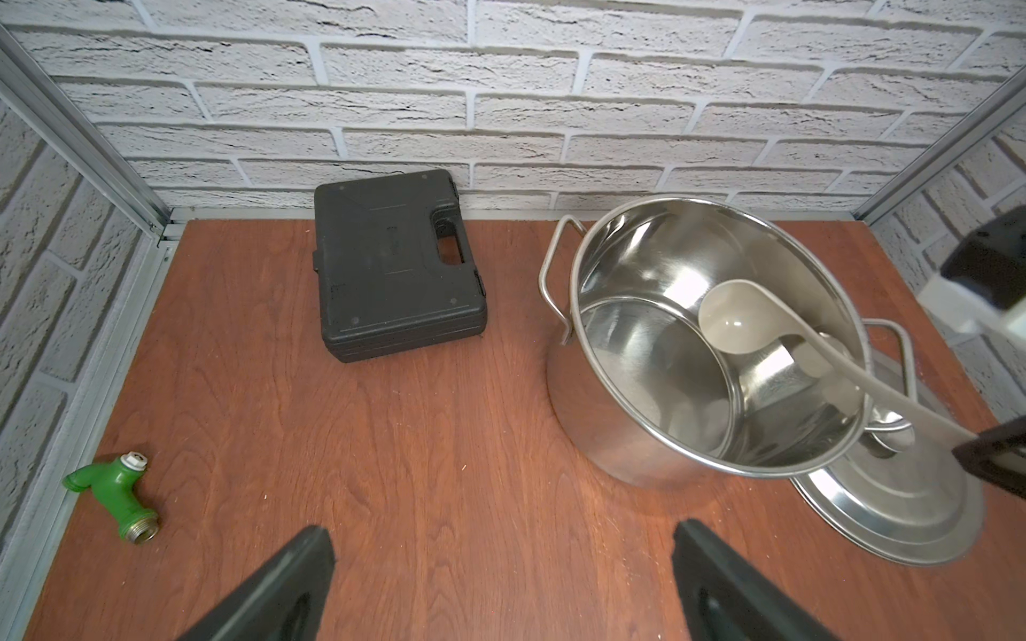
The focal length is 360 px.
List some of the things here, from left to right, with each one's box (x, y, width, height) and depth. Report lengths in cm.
green hose nozzle: [62, 452, 97, 92]; 34.4 cm
black plastic case: [314, 170, 173, 193]; 43.4 cm
stainless steel pot: [539, 196, 375, 291]; 45.7 cm
metal pot lid: [792, 350, 193, 216]; 41.3 cm

